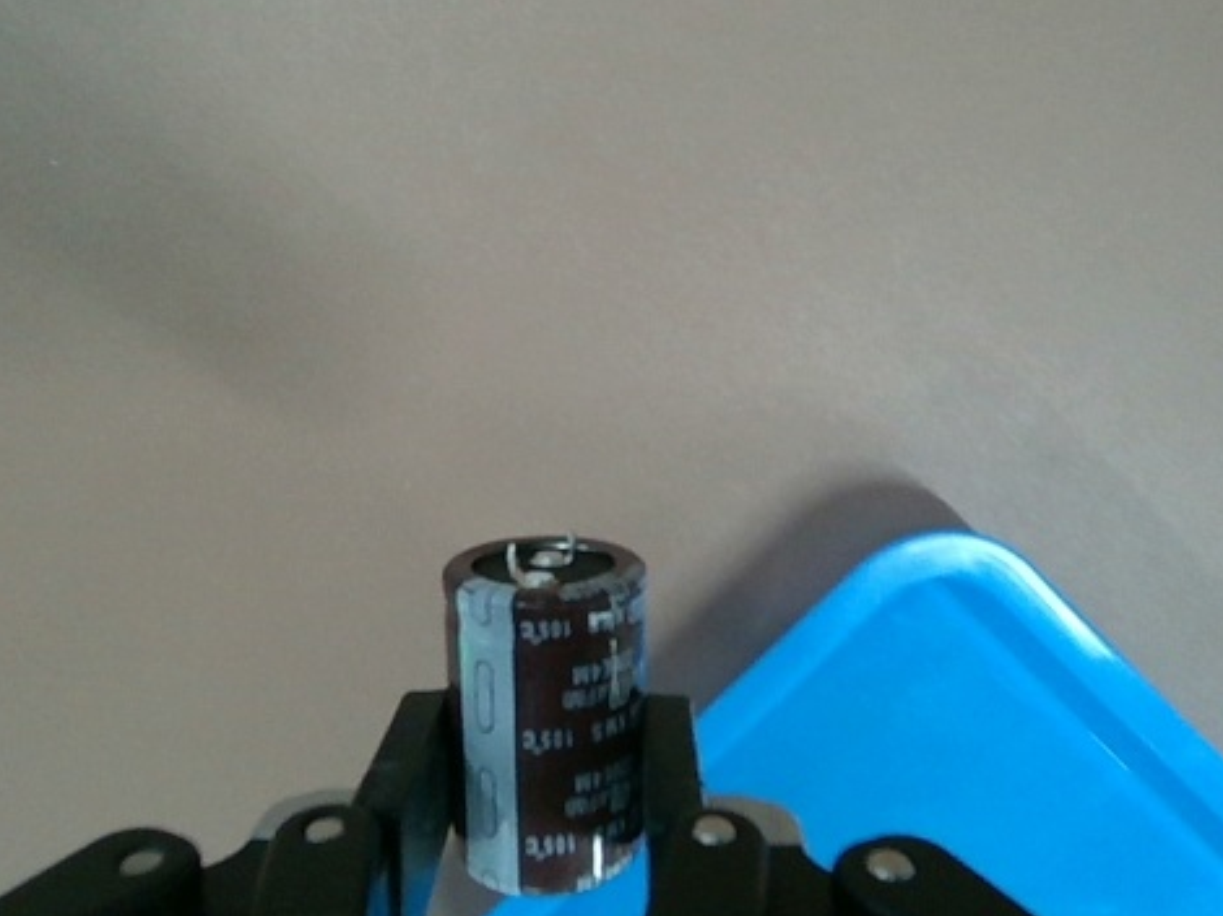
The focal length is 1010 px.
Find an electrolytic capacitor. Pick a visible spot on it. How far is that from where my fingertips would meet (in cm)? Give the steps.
Where the fingertips would meet: pixel (543, 788), depth ≈ 16.4 cm
Electrolytic capacitor: pixel (542, 610), depth ≈ 13.6 cm
Forward = object depth − fingertip depth = 13.6 − 16.4 = -2.8 cm
Right of the fingertips ≈ 0.2 cm
Down from the fingertips ≈ -3.5 cm
Total distance = √(forward² + right² + down²) = √((-2.8)² + 0.2² + (-3.5)²) = 4.5 cm
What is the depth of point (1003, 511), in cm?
32.4
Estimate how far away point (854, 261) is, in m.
0.301
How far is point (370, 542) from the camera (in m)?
0.313
